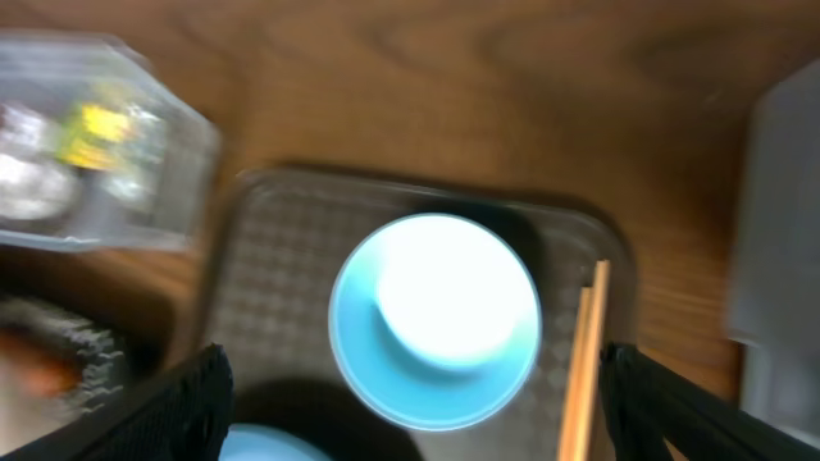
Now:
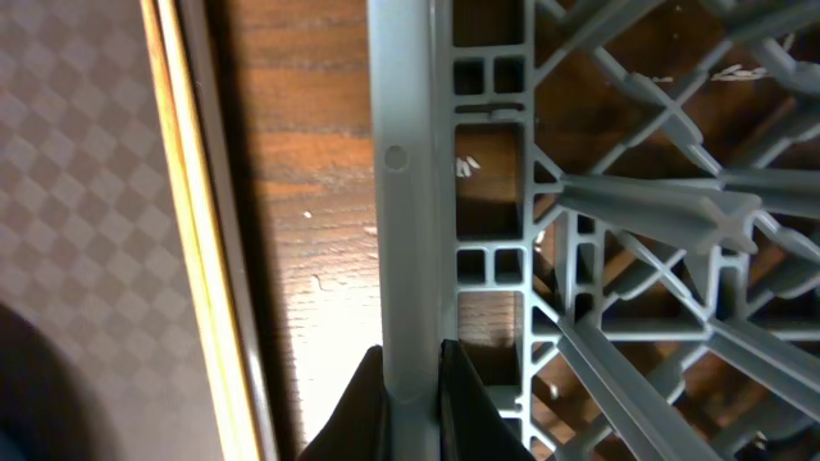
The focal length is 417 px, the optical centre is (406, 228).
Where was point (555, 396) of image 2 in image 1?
out of view
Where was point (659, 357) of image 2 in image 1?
out of view
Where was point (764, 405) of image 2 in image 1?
out of view
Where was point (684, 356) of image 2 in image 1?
out of view
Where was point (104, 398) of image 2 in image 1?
out of view
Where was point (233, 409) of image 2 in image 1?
out of view
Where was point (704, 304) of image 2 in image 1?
out of view
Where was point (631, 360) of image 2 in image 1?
out of view
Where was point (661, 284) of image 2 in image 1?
out of view
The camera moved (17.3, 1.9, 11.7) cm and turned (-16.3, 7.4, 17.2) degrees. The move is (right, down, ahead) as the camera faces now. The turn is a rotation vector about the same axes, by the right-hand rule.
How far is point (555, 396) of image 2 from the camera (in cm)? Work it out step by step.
In image 1: out of view, so can't triangulate
Depth by eye ≈ 17.2 cm
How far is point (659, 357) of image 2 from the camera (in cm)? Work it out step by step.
In image 1: out of view, so can't triangulate
Depth by eye ≈ 16.5 cm
